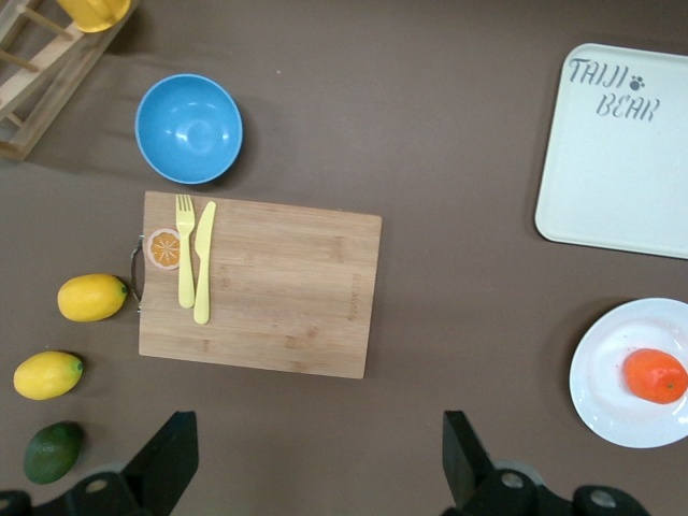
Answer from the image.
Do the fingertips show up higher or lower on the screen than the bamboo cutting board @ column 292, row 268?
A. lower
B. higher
A. lower

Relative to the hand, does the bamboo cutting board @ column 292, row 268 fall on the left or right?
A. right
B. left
B. left

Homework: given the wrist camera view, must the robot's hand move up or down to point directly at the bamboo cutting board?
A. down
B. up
B. up

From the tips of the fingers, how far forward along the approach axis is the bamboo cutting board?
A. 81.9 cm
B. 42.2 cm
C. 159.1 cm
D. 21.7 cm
B. 42.2 cm

